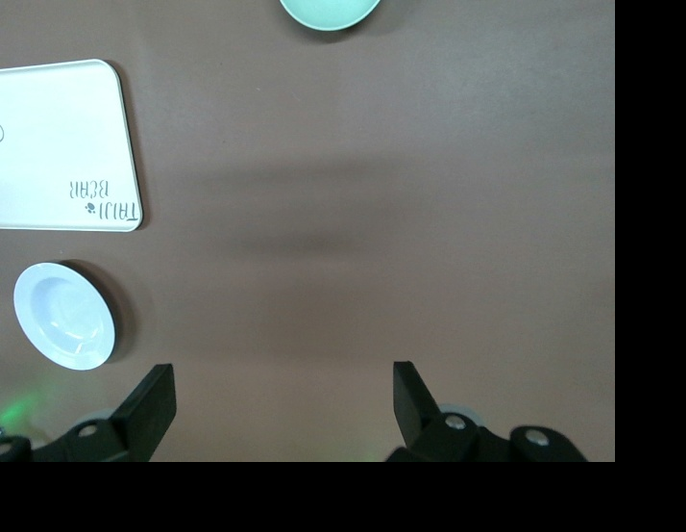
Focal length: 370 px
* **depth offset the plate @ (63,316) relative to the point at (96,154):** 4.5 inches
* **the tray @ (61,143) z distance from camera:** 24.0 inches
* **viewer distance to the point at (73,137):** 23.6 inches
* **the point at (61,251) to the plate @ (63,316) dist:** 5.2 inches
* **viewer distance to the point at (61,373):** 30.6 inches
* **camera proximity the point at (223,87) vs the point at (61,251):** the point at (223,87)
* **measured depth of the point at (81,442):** 3.9 inches
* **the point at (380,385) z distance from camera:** 23.3 inches
